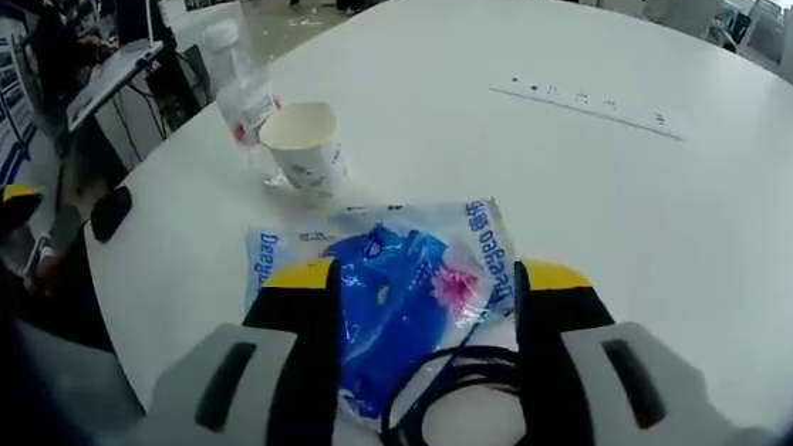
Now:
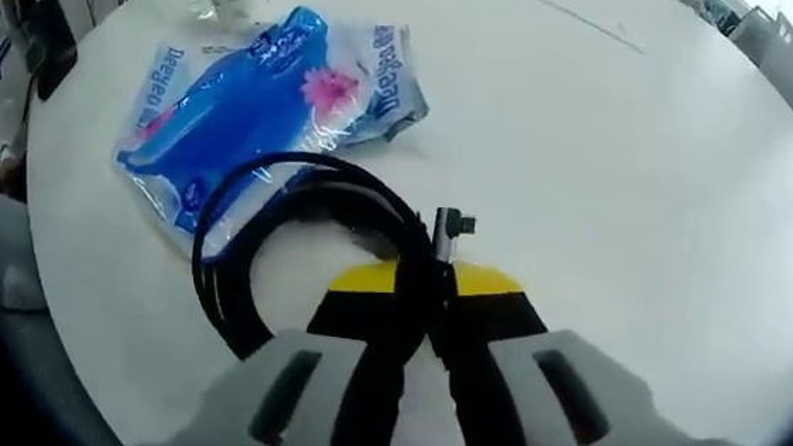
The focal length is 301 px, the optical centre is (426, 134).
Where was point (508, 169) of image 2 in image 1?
hidden
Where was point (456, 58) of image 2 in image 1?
[535, 215]
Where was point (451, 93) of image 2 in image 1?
[538, 254]
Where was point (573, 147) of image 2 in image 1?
[635, 272]
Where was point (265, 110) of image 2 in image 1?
[413, 324]
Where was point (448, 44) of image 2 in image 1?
[524, 200]
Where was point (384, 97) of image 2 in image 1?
[497, 285]
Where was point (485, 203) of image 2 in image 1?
hidden
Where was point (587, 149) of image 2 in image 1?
[645, 270]
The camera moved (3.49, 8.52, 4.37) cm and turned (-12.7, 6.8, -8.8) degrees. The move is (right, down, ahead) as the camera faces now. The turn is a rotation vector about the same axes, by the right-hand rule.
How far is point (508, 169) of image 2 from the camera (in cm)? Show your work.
Same point in image 1: hidden, so can't triangulate
Estimated depth: about 16.8 cm
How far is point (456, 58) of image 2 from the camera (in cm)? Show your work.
Same point in image 1: (535, 215)
Lens distortion: too large to triangulate
Estimated depth: about 22.7 cm
